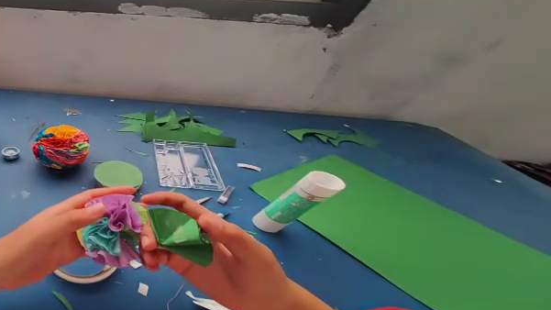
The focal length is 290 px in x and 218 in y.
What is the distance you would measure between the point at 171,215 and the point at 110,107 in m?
0.424

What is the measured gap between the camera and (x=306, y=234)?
17.19 inches

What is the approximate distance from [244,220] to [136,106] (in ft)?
1.116

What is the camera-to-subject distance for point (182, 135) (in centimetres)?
50.4

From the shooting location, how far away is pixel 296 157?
1.931 ft

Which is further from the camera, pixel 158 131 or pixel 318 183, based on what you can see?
pixel 158 131

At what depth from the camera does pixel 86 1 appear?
1.419ft

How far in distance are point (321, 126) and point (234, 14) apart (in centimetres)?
32.5

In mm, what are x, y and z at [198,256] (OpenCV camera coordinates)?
(-40, 87, 201)

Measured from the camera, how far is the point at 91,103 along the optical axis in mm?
512

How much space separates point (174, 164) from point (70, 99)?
29.5 cm

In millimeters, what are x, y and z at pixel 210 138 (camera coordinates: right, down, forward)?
(-86, -38, 534)

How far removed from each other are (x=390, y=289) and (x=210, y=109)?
43.9 centimetres

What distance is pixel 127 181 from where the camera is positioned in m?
0.348

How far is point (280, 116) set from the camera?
0.741 metres

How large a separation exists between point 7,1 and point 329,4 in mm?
546

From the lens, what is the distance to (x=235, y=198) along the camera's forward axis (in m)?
0.437

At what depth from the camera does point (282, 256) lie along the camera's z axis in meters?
0.395

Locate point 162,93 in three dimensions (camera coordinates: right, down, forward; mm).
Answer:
(-188, -168, 595)
